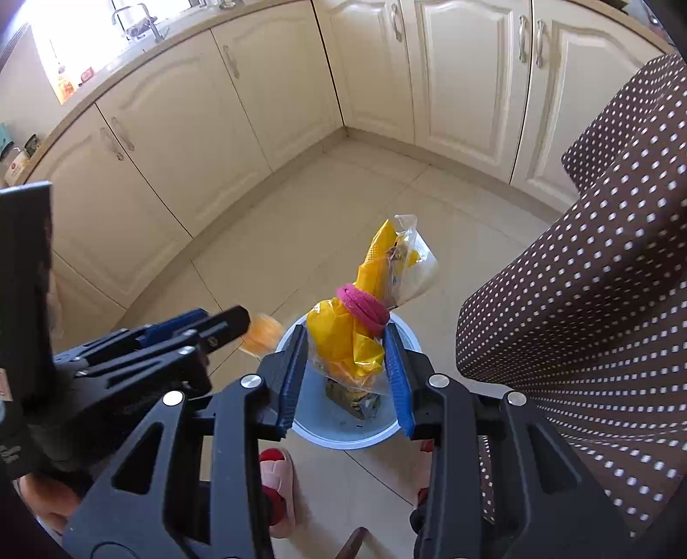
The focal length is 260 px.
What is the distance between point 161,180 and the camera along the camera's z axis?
70.8 cm

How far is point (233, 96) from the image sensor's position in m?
0.729

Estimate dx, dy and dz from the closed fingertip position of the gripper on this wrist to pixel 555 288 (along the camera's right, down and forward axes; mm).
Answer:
(160, -18, 27)

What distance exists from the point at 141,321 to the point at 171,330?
1.051 m

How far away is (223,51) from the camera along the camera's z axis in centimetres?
59.4

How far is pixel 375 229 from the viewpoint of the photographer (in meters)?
0.873

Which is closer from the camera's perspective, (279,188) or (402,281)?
(402,281)

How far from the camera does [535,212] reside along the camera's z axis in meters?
0.755

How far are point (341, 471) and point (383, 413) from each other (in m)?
0.186

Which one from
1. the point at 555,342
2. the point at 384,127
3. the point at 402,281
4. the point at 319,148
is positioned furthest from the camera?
the point at 319,148

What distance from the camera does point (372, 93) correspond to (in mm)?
905

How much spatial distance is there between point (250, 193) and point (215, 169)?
0.203 meters

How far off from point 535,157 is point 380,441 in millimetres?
842

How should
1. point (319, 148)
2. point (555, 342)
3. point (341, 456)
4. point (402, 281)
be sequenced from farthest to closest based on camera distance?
point (319, 148) > point (341, 456) > point (555, 342) > point (402, 281)

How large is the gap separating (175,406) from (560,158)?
35.62 inches

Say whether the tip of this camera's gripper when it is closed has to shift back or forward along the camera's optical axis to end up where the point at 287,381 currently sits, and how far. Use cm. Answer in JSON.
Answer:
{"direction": "back", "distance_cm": 5.0}

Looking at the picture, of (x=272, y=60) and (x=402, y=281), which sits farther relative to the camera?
(x=272, y=60)

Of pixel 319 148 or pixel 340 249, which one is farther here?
pixel 319 148

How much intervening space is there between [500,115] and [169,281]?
134.3 cm

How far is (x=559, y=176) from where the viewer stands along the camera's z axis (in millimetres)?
582

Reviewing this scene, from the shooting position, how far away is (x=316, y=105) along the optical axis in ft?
3.288

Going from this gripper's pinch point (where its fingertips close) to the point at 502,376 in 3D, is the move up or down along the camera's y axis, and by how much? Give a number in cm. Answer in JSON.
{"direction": "down", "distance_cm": 10.6}

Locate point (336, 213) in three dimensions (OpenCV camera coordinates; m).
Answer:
(-0.031, -0.185, 0.949)

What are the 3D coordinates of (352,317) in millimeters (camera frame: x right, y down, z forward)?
(3, 24, 120)

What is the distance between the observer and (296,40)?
0.737 meters

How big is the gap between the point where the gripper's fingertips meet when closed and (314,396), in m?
0.481

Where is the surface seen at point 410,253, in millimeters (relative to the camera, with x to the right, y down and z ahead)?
(35, -6, 139)
